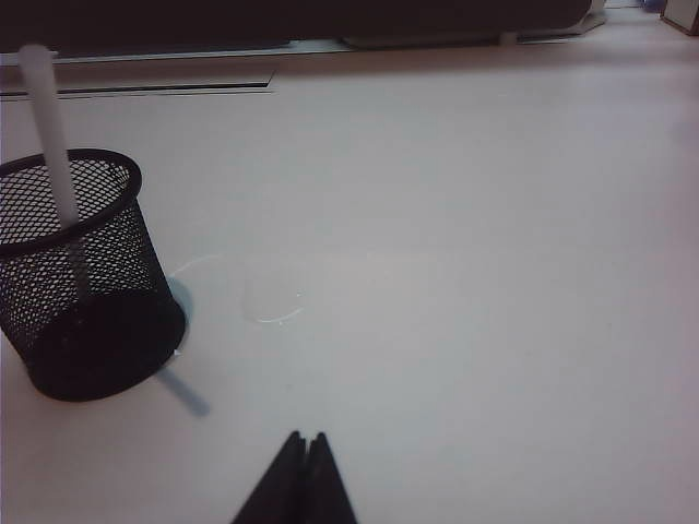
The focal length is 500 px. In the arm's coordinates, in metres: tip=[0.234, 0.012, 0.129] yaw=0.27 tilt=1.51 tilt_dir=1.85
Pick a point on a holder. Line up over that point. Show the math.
Holder: pixel (82, 284)
Spot straight below the gripper: below the image
Error right in the image ≈ -0.124 m
Error up in the image ≈ 0.125 m
Image right, in the arm's axes = (cos(yaw), sin(yaw)) = (cos(0.27), sin(0.27)) = (0.964, 0.267)
Image up, in the arm's axes = (-sin(yaw), cos(yaw)) = (-0.267, 0.964)
Move = error right * image right + error up * image up = -0.124 * (0.964, 0.267) + 0.125 * (-0.267, 0.964) = (-0.153, 0.087) m
Target = tip + move = (0.234, 0.012) + (-0.153, 0.087) = (0.081, 0.099) m
Distance to move = sqrt((-0.153)^2 + 0.087^2) = 0.176 m
Lined up before the move (within 0.02 m)? 0.176 >= 0.02, so no
